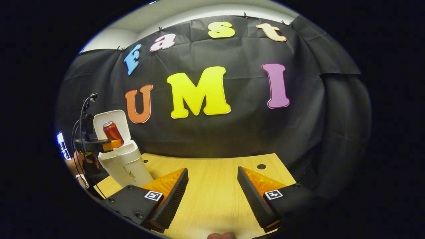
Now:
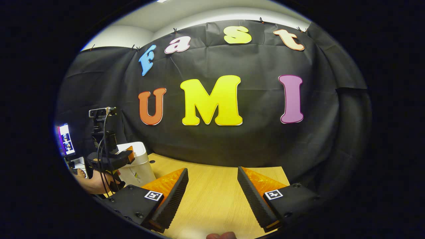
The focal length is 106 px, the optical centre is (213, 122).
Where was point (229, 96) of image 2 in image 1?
[215, 86]
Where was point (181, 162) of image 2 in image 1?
[174, 158]
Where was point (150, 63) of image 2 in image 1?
[136, 62]
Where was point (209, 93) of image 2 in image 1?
[195, 85]
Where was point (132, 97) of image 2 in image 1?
[119, 97]
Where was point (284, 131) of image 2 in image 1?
[272, 116]
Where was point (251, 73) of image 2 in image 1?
[235, 63]
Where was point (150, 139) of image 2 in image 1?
[140, 138]
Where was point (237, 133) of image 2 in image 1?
[227, 121]
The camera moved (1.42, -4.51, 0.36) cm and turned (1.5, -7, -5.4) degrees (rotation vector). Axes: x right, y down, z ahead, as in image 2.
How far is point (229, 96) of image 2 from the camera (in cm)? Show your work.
Match in image 1: (215, 86)
Lens distortion: too large to triangulate
Estimated depth ≈ 54.1 cm
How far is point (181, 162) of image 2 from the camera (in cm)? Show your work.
Match in image 1: (174, 158)
Lens distortion: too large to triangulate
Estimated depth ≈ 73.9 cm
